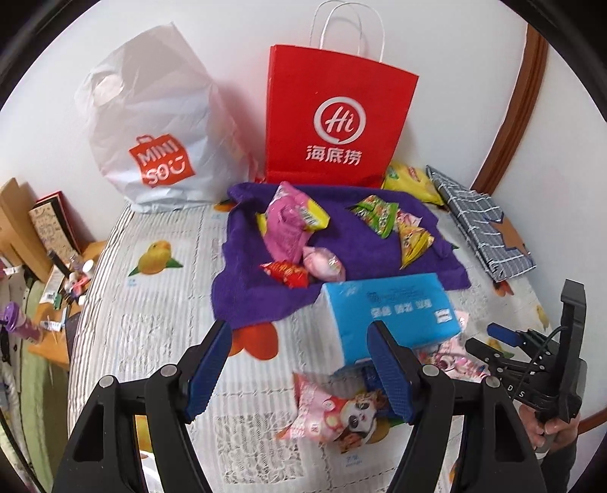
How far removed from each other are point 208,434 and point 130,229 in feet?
1.12

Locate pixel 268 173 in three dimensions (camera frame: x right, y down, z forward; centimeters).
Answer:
(-5.4, -15.7, 38.4)

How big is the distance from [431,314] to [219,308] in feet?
0.76

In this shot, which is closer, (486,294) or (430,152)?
(486,294)

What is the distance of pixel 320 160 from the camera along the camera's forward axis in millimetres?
373

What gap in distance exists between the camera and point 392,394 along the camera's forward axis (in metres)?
0.07

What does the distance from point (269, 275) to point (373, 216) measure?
0.677 ft

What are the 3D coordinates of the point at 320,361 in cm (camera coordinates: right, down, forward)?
(2.3, 10.6, 23.8)

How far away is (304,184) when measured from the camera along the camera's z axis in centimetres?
38.4

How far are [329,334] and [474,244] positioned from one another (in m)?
0.39

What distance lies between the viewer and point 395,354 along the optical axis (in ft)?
0.27

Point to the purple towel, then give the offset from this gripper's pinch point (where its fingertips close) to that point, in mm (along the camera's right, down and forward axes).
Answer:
(258, 288), offset (-43, -9, 113)

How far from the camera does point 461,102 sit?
0.37 metres

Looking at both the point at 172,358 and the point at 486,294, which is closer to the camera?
the point at 172,358

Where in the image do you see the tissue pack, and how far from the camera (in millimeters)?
[386, 310], 217 millimeters

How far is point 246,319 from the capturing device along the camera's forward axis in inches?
9.83

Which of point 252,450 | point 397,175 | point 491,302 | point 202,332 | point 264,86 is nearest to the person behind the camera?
point 252,450

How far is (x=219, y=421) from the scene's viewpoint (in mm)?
182

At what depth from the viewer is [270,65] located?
0.26m
